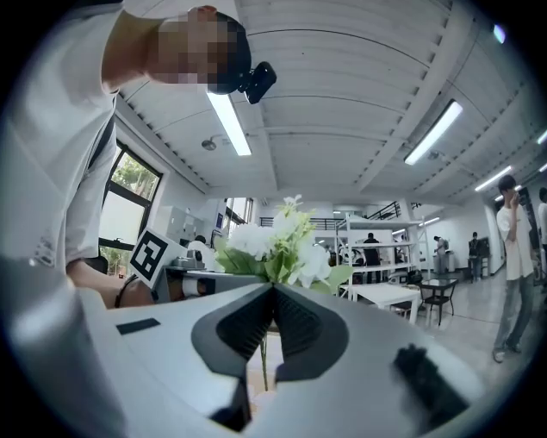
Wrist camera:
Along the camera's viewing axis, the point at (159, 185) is 209cm out.
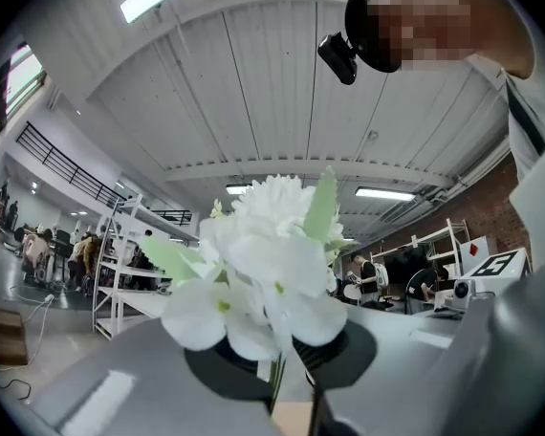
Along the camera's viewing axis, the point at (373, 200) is 301cm out.
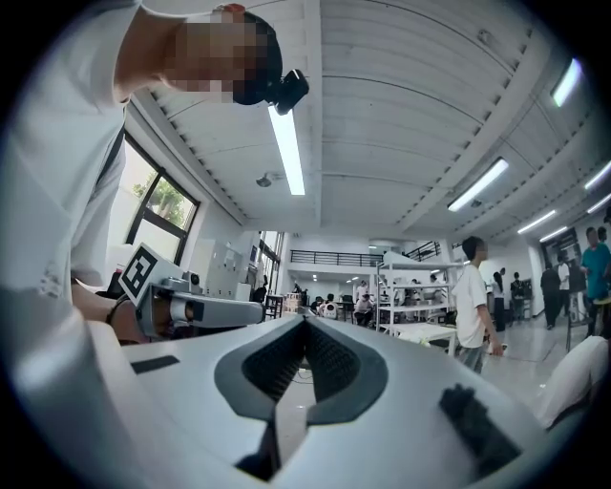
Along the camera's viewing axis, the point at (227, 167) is 198cm out.
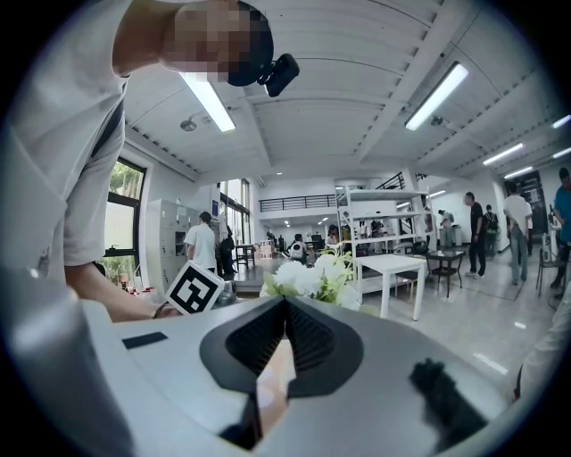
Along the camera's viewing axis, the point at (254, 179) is 470cm out.
